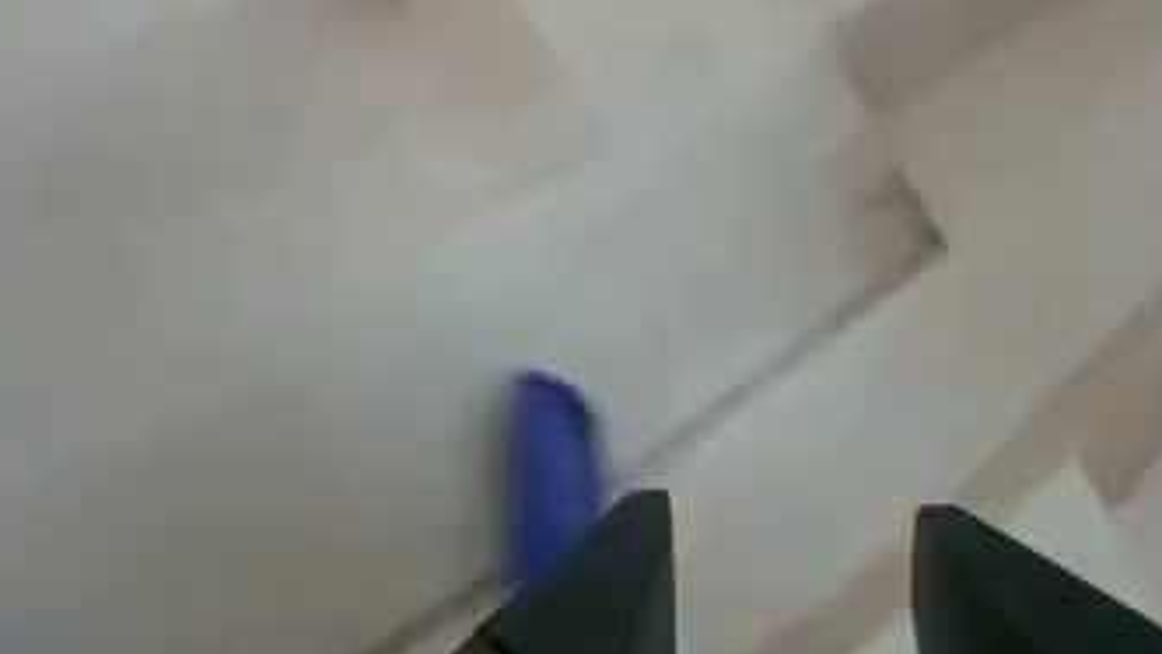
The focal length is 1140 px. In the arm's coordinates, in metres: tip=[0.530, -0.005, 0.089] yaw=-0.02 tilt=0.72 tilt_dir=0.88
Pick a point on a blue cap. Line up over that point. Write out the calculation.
Blue cap: pixel (551, 463)
Spot straight below the gripper: (570, 561)
Gap right in the picture: about -0.005 m
Gap up in the picture: about 0.014 m
Picture right, in the arm's axes = (cos(yaw), sin(yaw)) = (cos(-0.02), sin(-0.02)) = (1.000, -0.020)
Picture up, in the arm's axes = (-sin(yaw), cos(yaw)) = (0.020, 1.000)
Move = gap right * picture right + gap up * picture up = -0.005 * (1.000, -0.020) + 0.014 * (0.020, 1.000) = (-0.005, 0.014) m
New position = tip + move = (0.530, -0.005) + (-0.005, 0.014) = (0.525, 0.009) m
Distance to move = sqrt((-0.005)^2 + 0.014^2) = 0.015 m
Lined up already (within 0.02 m)? 0.015 < 0.02, so yes
